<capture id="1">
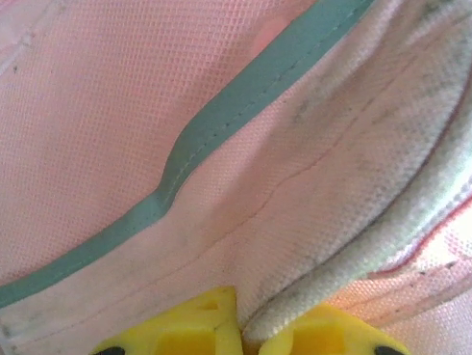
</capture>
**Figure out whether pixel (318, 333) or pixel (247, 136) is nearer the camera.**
pixel (318, 333)

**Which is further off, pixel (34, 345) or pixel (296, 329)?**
pixel (34, 345)

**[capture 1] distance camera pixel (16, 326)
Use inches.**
6.6

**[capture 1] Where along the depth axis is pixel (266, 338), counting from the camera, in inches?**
2.7

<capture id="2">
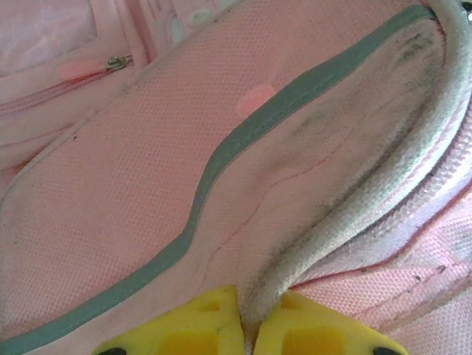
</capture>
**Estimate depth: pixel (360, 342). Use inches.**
2.6

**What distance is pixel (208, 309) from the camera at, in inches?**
3.1

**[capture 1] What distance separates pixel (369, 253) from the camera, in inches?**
2.8

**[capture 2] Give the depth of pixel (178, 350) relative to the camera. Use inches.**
2.9

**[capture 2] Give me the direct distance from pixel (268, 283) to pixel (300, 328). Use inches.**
0.4

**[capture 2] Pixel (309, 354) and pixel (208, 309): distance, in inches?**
0.8

